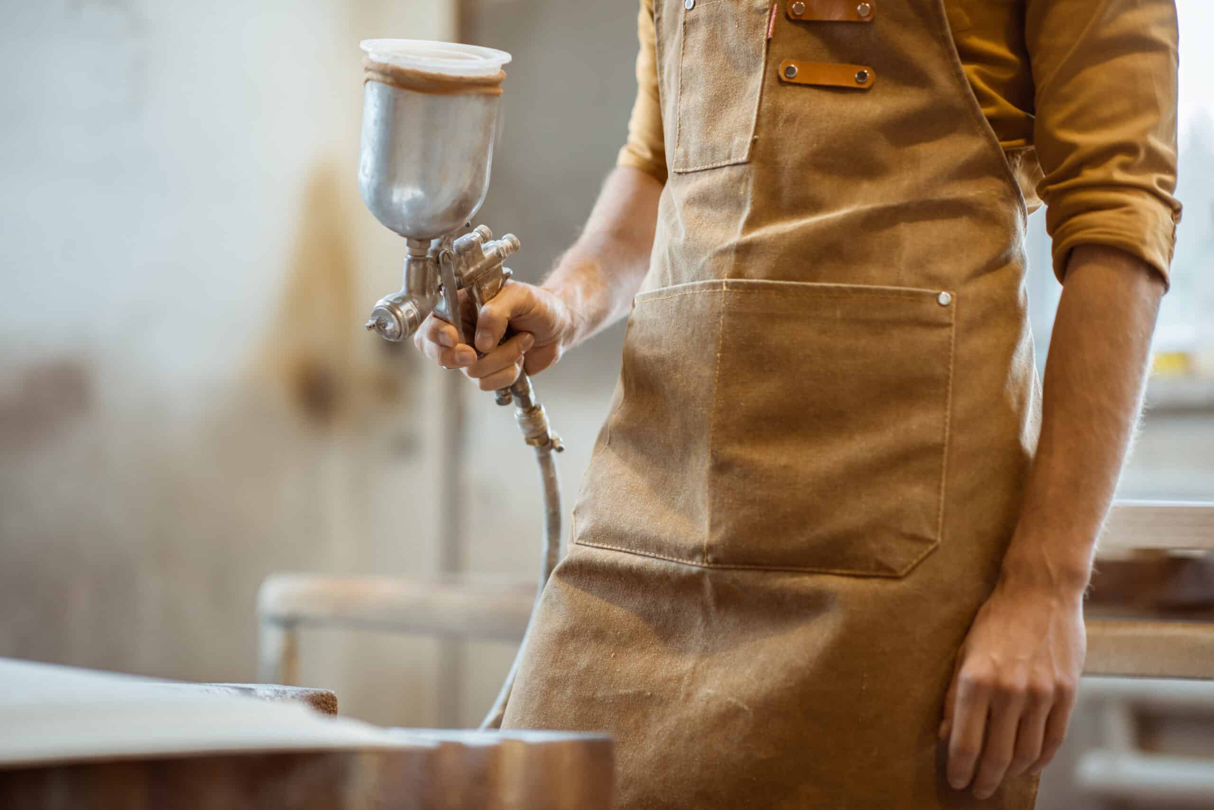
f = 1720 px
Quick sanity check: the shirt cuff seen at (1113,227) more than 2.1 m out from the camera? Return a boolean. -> false
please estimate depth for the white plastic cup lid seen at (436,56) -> 1.35 m
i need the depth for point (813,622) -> 1.39 m
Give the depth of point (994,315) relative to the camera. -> 1.42 m
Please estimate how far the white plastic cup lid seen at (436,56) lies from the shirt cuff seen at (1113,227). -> 0.55 m
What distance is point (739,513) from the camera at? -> 1.42 m
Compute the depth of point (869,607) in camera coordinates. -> 1.37 m
